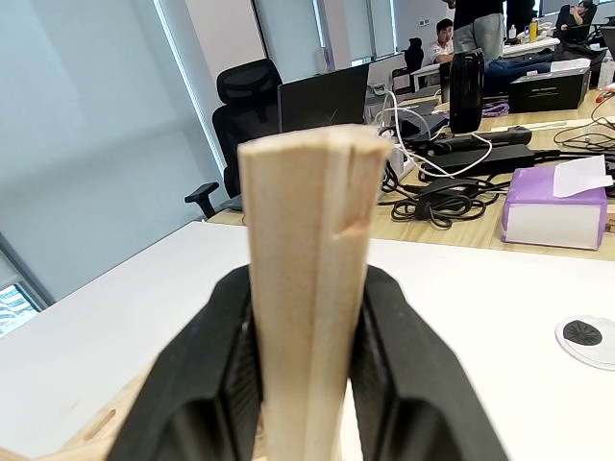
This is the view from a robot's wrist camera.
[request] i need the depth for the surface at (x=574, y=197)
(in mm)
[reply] Roughly 336 millimeters from the viewpoint.
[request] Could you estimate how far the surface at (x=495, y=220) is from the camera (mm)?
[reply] 444 millimeters, roughly.
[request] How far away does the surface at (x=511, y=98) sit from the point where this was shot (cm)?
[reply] 92.5 centimeters or so.
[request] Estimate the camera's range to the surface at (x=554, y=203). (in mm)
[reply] Somewhere near 343 millimeters.
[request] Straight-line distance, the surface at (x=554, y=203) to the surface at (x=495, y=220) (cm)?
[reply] Approximately 10.2 centimeters.
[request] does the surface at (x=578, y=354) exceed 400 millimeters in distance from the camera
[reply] No.
